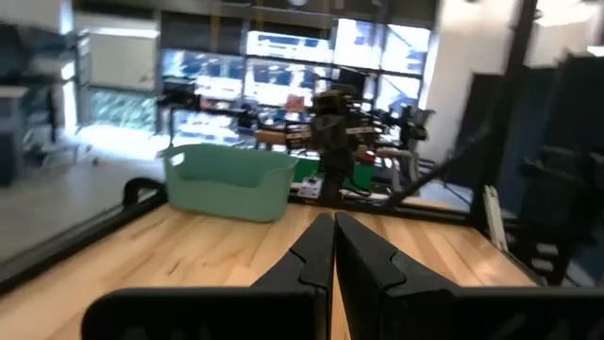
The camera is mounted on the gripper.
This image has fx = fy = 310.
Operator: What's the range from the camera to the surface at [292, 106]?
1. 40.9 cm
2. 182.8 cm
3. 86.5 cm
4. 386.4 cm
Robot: 4
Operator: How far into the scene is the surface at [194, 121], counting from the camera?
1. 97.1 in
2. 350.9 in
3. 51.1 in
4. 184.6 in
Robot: 4
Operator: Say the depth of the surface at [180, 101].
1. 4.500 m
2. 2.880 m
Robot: 1
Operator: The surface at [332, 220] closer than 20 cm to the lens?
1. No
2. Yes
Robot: 2
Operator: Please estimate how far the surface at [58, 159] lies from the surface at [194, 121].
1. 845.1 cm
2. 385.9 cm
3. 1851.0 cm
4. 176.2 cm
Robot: 4
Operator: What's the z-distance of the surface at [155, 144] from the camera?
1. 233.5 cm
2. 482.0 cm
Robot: 2
